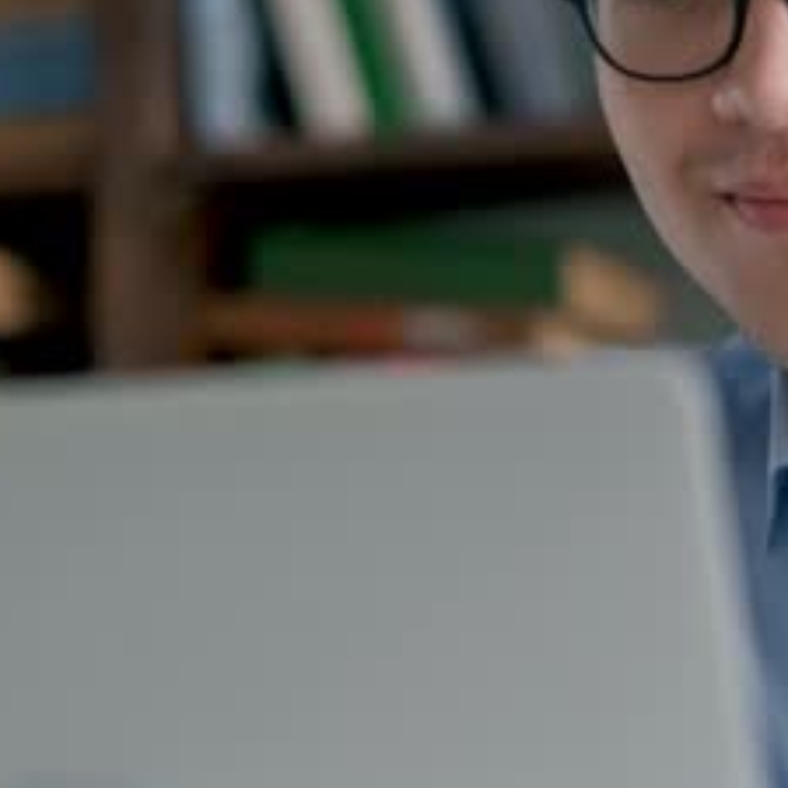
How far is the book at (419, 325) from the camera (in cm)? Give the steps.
Opposite edges: (194, 325), (578, 327)
Actual span ~ 33.7 cm
Apparent span = sqrt((578 - 194)**2 + (327 - 325)**2) = 384 px
Focal length ~ 2510 px
Depth = focal length * actual span / apparent span = 2510 * 33.7 / 384 = 220.3 cm
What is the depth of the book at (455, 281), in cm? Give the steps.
Opposite edges: (253, 242), (664, 297)
Actual span ~ 36.6 cm
Apparent span = sqrt((664 - 253)**2 + (297 - 242)**2) = 415 px
Depth = focal length * actual span / apparent span = 2510 * 36.6 / 415 = 221.4 cm
